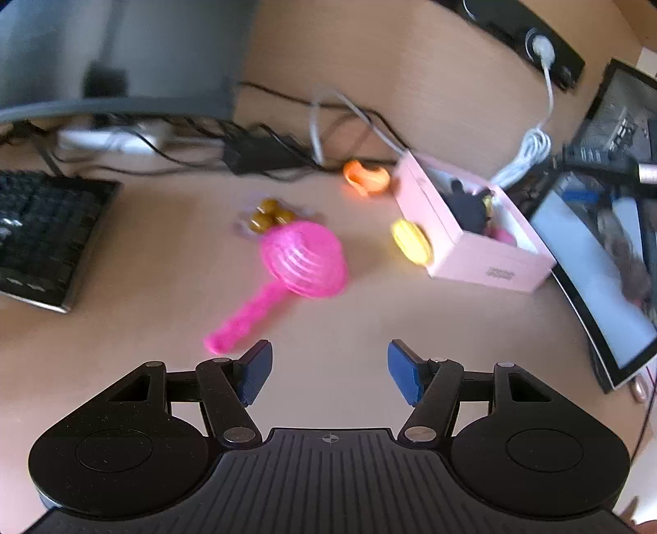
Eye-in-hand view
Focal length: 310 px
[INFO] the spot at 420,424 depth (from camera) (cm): 7
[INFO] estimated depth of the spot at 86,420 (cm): 5
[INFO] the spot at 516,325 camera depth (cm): 33
